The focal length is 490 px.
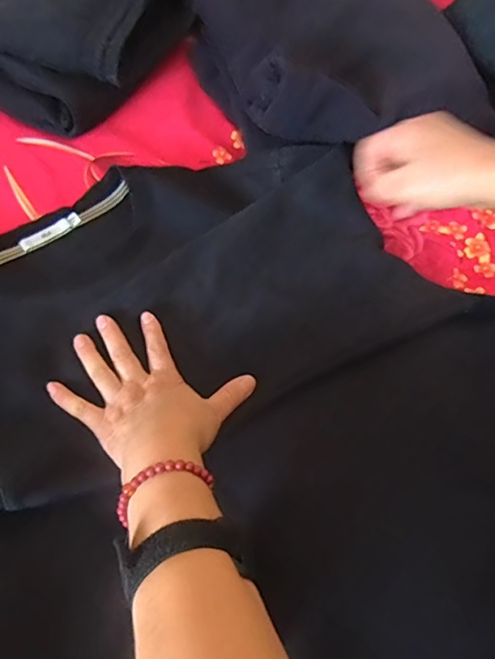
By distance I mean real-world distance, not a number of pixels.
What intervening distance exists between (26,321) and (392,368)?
1.078ft

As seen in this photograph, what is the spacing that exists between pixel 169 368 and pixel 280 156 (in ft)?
0.93

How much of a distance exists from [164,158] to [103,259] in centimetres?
17.1

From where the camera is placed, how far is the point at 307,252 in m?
0.49

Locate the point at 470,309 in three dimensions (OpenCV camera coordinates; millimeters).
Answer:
(206, -16, 463)

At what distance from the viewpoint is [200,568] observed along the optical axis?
0.22 metres

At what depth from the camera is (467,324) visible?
452 millimetres

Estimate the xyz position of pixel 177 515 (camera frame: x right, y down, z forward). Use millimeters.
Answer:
(-38, 102, 257)

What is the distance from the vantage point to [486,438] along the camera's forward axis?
0.36 m

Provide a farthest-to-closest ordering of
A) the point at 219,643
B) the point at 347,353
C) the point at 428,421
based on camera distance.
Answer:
1. the point at 347,353
2. the point at 428,421
3. the point at 219,643

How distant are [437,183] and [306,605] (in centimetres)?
31.2

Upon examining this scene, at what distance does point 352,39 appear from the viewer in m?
0.61

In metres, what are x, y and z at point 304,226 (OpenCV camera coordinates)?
(0.057, -0.103, 0.511)

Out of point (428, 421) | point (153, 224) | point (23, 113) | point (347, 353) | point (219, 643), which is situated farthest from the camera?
point (23, 113)

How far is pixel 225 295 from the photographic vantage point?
467mm

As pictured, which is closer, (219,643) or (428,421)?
(219,643)

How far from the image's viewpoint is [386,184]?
15.99 inches

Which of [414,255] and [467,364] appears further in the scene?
[414,255]

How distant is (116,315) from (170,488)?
0.22 meters

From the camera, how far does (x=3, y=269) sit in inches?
18.24

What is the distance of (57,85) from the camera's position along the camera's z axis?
0.57 meters

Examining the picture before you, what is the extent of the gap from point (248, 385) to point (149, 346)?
3.67 inches

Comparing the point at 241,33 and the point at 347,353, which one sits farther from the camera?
the point at 241,33
